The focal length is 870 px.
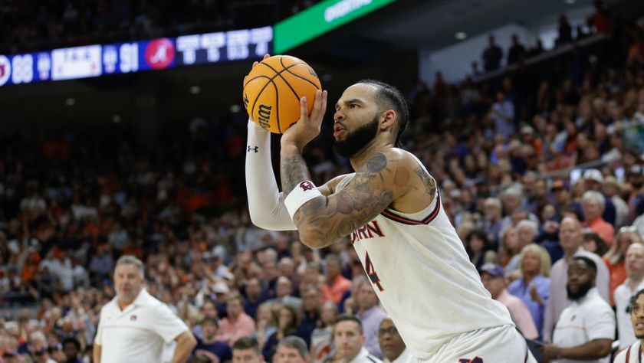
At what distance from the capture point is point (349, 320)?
6504 millimetres

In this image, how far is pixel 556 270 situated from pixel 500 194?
346cm

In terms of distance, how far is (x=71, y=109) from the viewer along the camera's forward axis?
2506 centimetres

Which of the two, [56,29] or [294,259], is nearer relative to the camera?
[294,259]

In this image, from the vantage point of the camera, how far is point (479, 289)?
332 centimetres

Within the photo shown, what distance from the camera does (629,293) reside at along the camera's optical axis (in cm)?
654

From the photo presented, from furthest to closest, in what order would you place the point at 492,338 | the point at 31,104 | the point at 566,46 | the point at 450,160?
the point at 31,104, the point at 566,46, the point at 450,160, the point at 492,338

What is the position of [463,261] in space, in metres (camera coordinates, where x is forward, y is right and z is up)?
(3.32, 0.54, -0.31)

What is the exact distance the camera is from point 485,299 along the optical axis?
331 cm

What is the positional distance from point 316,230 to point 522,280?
5.00 m

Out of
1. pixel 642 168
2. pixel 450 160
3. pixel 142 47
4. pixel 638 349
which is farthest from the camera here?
pixel 142 47

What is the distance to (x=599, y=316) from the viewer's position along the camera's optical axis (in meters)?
6.32

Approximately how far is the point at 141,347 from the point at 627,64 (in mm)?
9920

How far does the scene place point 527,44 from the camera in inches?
822

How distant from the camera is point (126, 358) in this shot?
20.4ft

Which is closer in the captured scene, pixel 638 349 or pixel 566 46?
pixel 638 349

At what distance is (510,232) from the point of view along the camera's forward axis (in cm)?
878

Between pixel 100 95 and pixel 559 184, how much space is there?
16.5 metres

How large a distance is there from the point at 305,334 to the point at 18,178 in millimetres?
15739

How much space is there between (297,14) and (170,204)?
5.60 metres

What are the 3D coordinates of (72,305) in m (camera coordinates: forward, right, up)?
(13.68, -3.93, -1.95)

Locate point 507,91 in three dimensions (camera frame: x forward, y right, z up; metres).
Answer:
(15.42, 3.30, 1.60)

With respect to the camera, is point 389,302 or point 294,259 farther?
point 294,259
